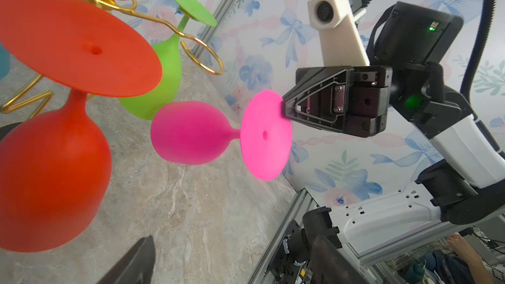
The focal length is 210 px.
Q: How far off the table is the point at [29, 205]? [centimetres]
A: 20.2 centimeters
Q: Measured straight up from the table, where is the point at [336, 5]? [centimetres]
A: 41.1 centimeters
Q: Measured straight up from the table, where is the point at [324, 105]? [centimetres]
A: 34.2 centimeters
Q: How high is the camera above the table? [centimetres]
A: 38.2 centimeters
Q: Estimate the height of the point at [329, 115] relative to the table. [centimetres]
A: 33.9 centimeters
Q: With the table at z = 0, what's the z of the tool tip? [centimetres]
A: 30.4 centimeters
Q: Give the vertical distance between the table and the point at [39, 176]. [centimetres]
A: 22.3 centimeters
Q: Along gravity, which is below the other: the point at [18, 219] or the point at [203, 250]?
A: the point at [203, 250]
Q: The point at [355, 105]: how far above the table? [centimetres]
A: 36.3 centimeters
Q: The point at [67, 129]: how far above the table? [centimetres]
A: 24.9 centimeters
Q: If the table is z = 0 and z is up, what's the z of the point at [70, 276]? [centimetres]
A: 0.0 centimeters
